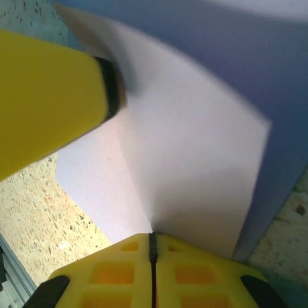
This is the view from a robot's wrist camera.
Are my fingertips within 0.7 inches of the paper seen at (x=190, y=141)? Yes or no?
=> no
